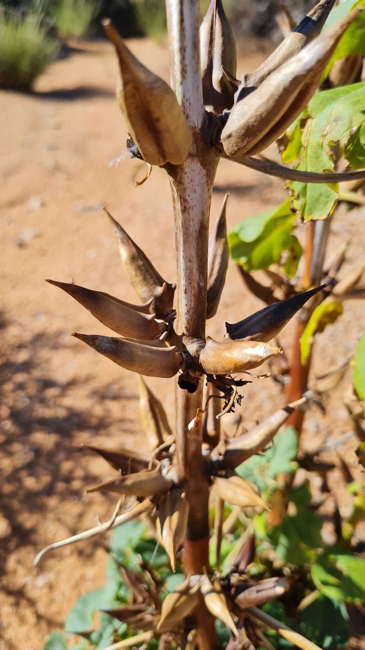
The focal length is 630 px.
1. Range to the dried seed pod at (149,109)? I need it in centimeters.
Depth: 17.1 cm.
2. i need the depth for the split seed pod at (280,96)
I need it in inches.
Roughly 6.6 in from the viewpoint.
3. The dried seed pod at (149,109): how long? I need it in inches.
Looks like 1.7 in.
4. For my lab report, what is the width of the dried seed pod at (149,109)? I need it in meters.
It's about 0.015 m across.
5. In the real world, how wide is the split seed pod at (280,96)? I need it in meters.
Around 0.013 m, I'd say.
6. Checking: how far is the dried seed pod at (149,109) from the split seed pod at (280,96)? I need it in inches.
About 1.4 in.
